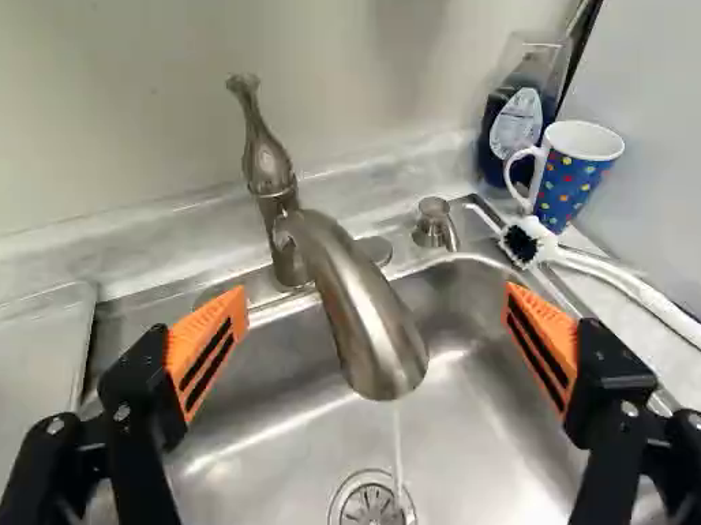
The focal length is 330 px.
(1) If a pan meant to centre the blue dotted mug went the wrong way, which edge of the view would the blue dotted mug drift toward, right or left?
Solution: right
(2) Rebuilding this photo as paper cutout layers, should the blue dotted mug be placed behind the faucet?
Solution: yes
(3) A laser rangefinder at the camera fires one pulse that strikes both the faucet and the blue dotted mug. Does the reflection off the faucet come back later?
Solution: no
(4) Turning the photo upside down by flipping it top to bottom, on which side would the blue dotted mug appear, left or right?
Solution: right
